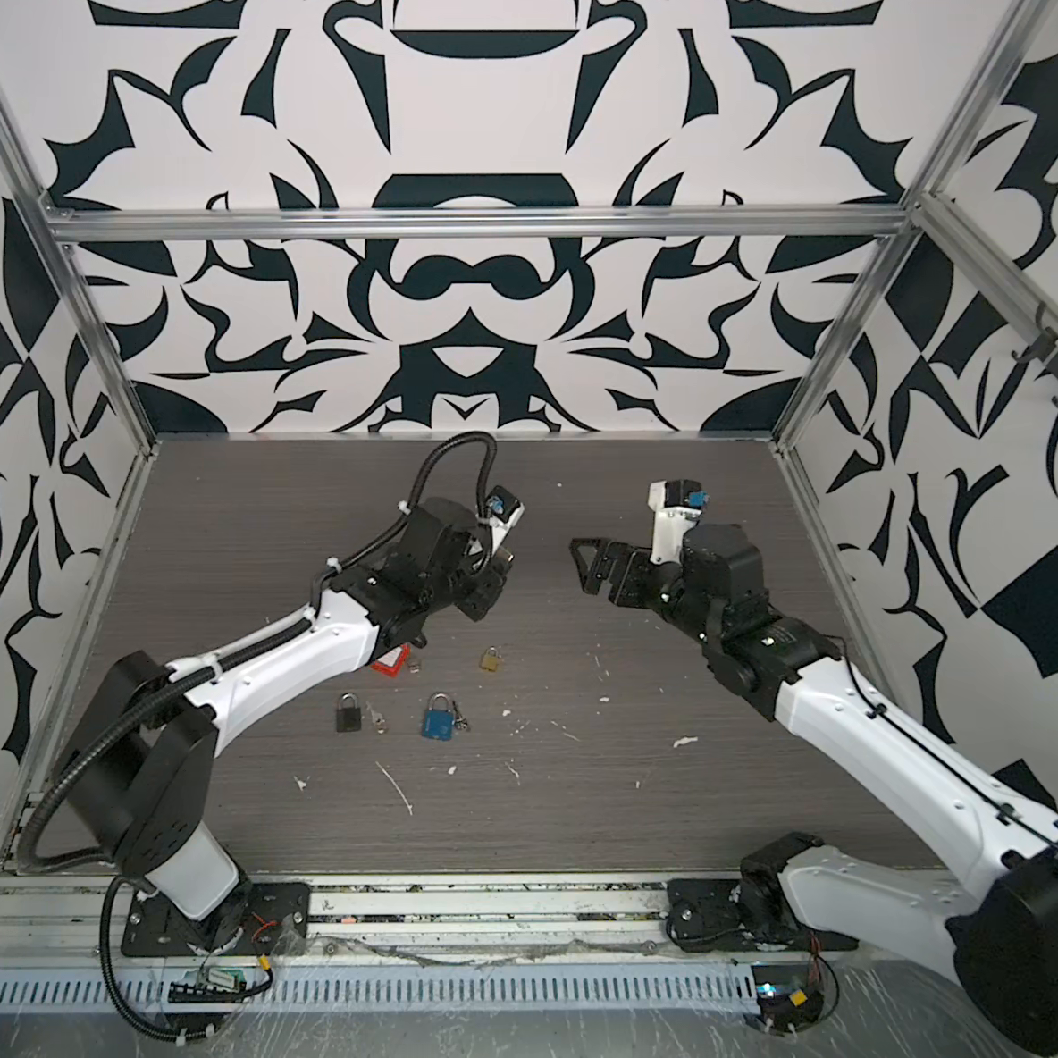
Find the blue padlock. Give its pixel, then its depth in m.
(437, 725), 0.891 m
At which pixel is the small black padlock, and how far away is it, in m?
(348, 716), 0.901 m
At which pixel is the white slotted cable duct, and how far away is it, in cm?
(667, 984), 72.1 cm
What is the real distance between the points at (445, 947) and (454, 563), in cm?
43.7
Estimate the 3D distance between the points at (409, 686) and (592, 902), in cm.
34.1
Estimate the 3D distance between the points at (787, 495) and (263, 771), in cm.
98.0
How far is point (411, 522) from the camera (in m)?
0.65
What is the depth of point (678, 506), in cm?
70.9
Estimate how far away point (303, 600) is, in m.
0.57
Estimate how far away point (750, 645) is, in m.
0.59
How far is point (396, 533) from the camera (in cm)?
66.6
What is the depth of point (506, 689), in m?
0.94
